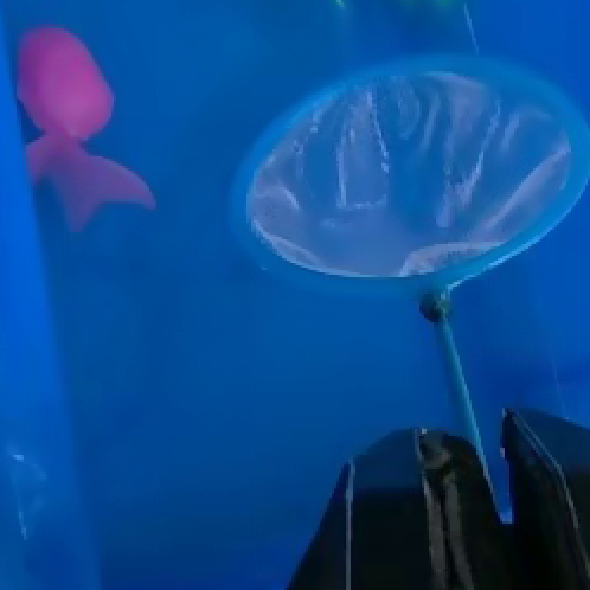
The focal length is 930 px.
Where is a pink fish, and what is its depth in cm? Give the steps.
Pixel: (65, 95)
Endpoints: (31, 30), (99, 204)
Size in the image = sqrt((99 - 31)^2 + (204 - 30)^2) = 187 px
True size: about 3.6 cm
Depth = focal length * true size / size in the image = 930 * 3.6 / 187 = 17.9 cm
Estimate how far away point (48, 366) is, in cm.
10.7
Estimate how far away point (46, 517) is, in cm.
10.5
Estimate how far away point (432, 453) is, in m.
0.085
